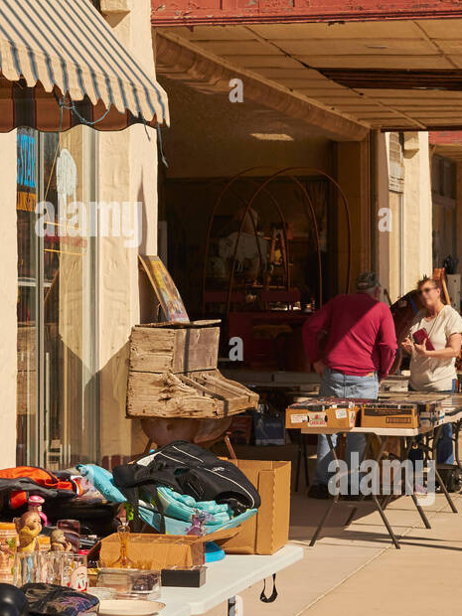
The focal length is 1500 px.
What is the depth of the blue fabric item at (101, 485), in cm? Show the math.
Edge pixels: (85, 464), (123, 502)
Real size ≈ 24.5 cm
Apparent size = sqrt((123 - 85)^2 + (502 - 464)^2) = 54 px
Depth = focal length * real size / apparent size = 1500 * 24.5 / 54 = 680.6 cm
